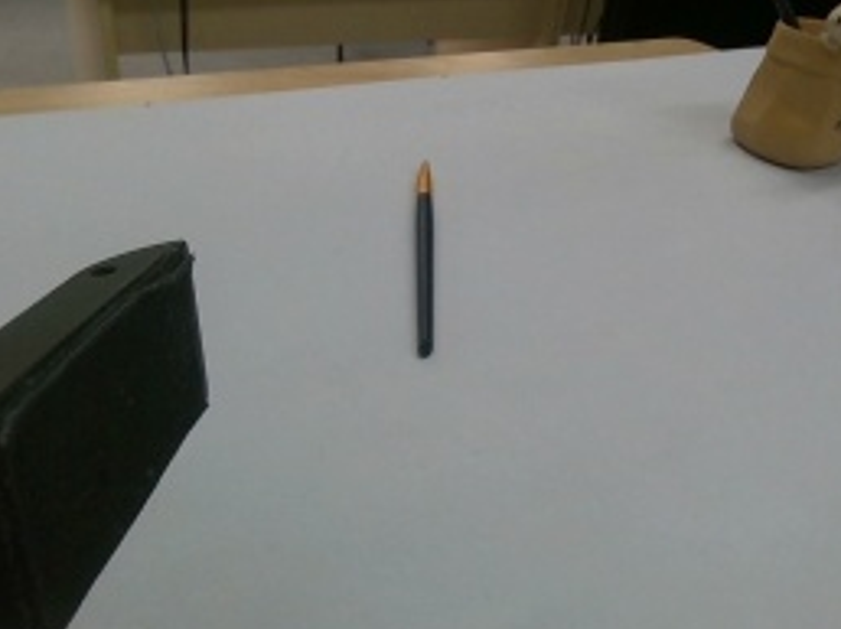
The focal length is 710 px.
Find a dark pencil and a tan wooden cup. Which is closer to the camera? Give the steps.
Dark pencil: at (425, 174), depth ≈ 35.1 cm
Tan wooden cup: at (803, 105), depth ≈ 42.3 cm
Comparison: 35.1 < 42.3
Closer: dark pencil
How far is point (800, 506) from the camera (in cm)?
21.1
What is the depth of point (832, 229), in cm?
37.8
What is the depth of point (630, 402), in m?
0.24
